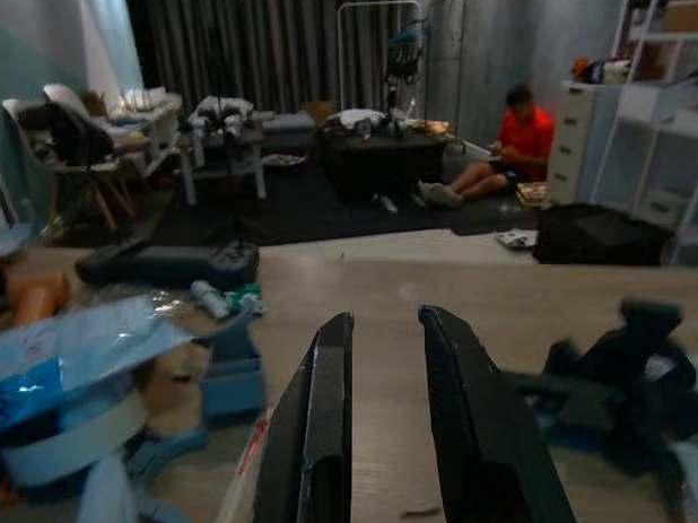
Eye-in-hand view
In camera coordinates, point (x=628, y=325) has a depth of 277mm.
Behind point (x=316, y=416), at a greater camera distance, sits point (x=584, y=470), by 200mm.
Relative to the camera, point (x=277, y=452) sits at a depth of 67mm.
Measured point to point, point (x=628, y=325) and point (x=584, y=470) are 92mm apart.
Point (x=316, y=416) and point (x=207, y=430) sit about 278mm from each other.
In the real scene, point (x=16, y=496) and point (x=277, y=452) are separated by 310mm, point to point.
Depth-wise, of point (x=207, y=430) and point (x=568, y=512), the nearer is point (x=568, y=512).
